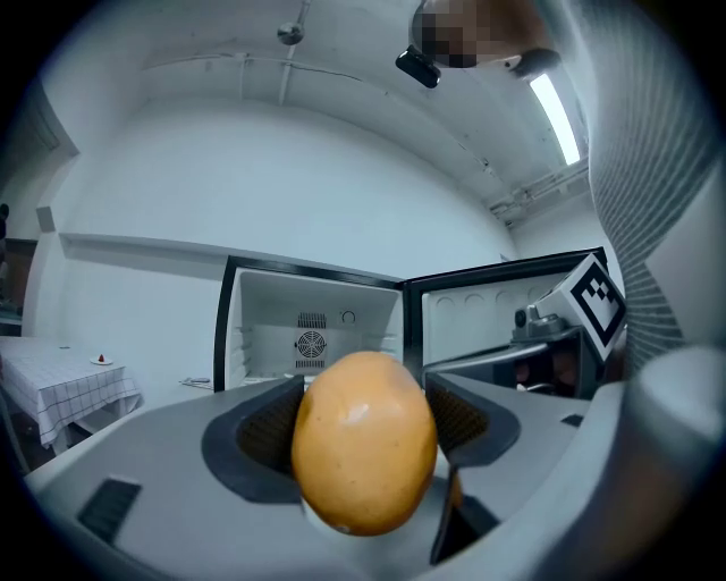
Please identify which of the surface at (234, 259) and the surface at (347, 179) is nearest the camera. surface at (234, 259)
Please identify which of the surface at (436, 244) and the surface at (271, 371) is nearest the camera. surface at (271, 371)
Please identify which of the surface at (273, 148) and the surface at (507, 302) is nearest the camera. surface at (507, 302)
